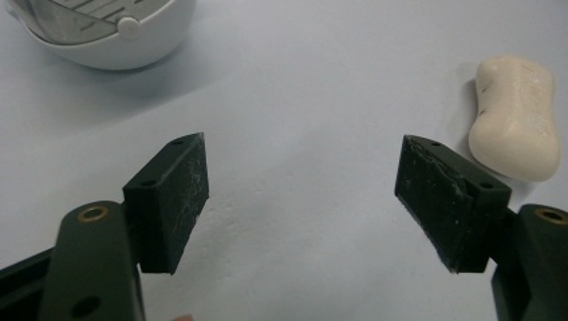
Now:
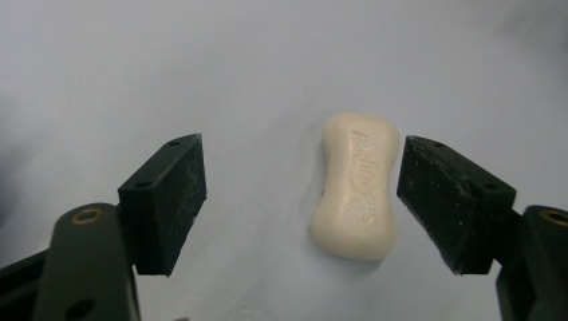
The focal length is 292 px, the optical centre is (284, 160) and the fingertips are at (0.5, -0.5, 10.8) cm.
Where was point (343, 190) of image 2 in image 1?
[514, 105]
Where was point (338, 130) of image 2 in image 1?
[505, 62]
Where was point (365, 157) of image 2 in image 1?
[533, 85]
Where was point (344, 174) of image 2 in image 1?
[514, 93]
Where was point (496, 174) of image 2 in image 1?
out of view
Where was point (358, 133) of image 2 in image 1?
[525, 67]
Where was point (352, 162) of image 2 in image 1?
[522, 86]
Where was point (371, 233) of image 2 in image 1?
[546, 145]
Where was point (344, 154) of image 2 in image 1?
[514, 79]
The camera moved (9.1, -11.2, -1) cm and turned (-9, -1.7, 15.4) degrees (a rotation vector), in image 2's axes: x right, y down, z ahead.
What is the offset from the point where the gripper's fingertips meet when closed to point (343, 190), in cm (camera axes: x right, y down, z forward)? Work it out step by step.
Match in image 1: (514, 105)
Lens distortion: small
Corrected for the turn = (514, 105) rotated by (9, 1.7, -15.4) degrees = (512, -13)
Shift in y = -13 − 190 = -203 px
Pixels from centre = -13 − 160 = -173 px
Depth = (focal length × move down − pixels from centre × move ahead) / shift = (292 × (-11.2) − (-173) × (-1)) / (-203) = (-3270.4 − 173) / (-203) = -3443.4 / (-203) = 17.0 cm
Right of the camera = (x − centre x) × depth / focal length = (343 − 284) × 17.0 / 292 = 3.4 cm
Down from the camera = (y − centre y) × depth / focal length = (190 − 160) × 17.0 / 292 = 1.7 cm
Offset = (right, down, depth) − fingertips = (3.4, 1.7, 17.0) − (0.5, -0.5, 10.8) = (2.9, 2.2, 6.2) cm
Would closing now pinch that exact spot? no
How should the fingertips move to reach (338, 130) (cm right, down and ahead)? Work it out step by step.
Match in image 1: (505, 62)
Lens distortion: small
Corrected for the turn = (505, 62) rotated by (9, 1.7, -15.4) degrees = (495, -60)
Shift in y = -60 − 130 = -190 px
Pixels from centre = -60 − 160 = -220 px
Depth = (focal length × move down − pixels from centre × move ahead) / shift = (292 × (-11.2) − (-220) × (-1)) / (-190) = (-3270.4 − 220) / (-190) = -3490.4 / (-190) = 18.4 cm
Right of the camera = (x − centre x) × depth / focal length = (338 − 284) × 18.4 / 292 = 3.4 cm
Down from the camera = (y − centre y) × depth / focal length = (130 − 160) × 18.4 / 292 = -1.9 cm
Offset = (right, down, depth) − fingertips = (3.4, -1.9, 18.4) − (0.5, -0.5, 10.8) = (2.9, -1.4, 7.6) cm
Would closing now pinch that exact spot? no
